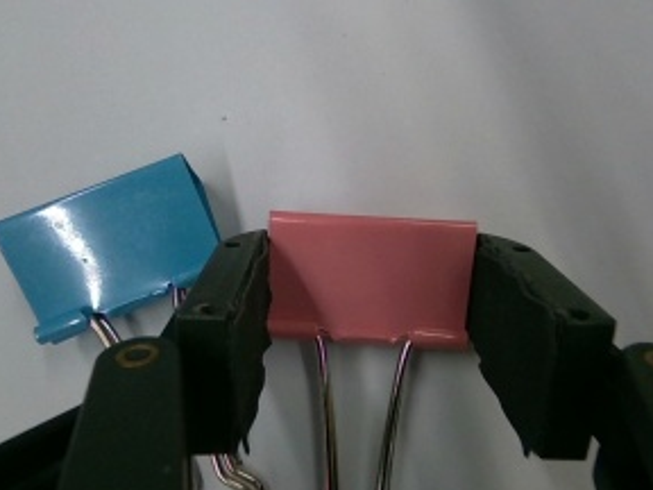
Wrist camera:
The blue clip at (x=109, y=243): more than 39 millimetres from the lens or not? Return a boolean.
Answer:
true
Say the depth of the spot at pixel (x=642, y=386). In mm, please.
Answer:
59 millimetres
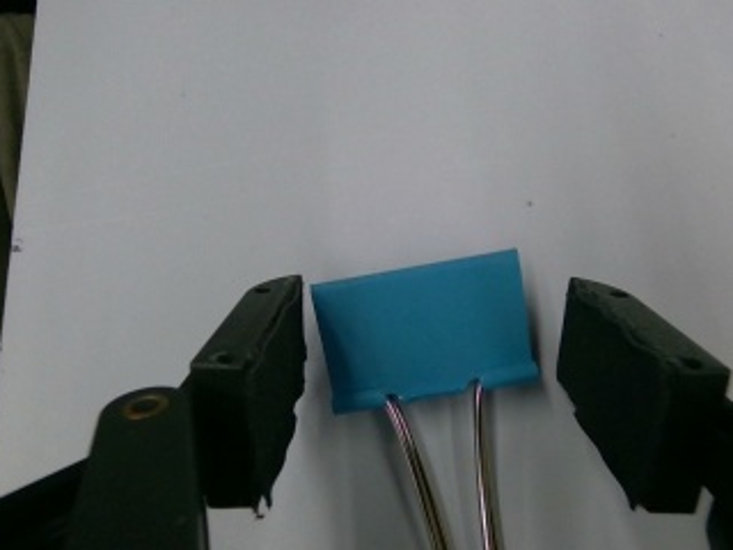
The blue clip at (x=422, y=333): more than 52 millimetres from the lens or not? Return a boolean.
Answer:
true
Say the depth of the spot at pixel (x=37, y=122). In mm, please.
Answer:
138 millimetres
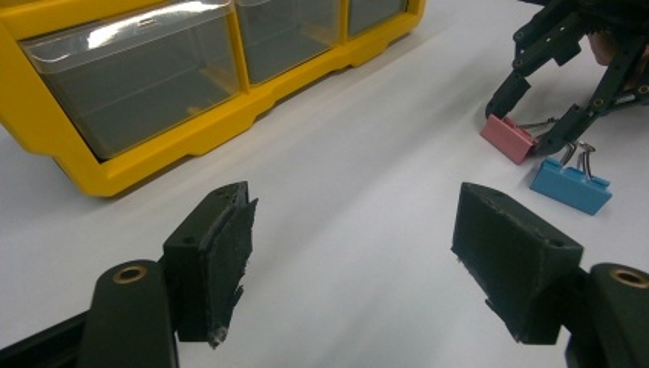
The spot at pixel (x=485, y=308): more than 80 millimetres from the lens or not? Return a boolean.
Answer:
true
Say the depth of the table at (x=368, y=177). In mm, please.
Answer:
248 millimetres
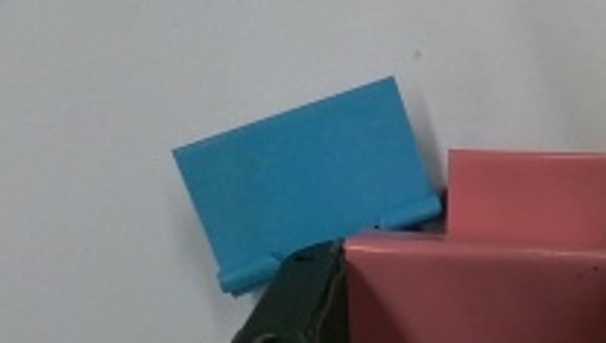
The blue clip at (x=300, y=192): more than 70 millimetres from the lens or not? Return a boolean.
Answer:
true
Say the depth of the spot at pixel (x=469, y=321). In mm, please.
Answer:
80 millimetres
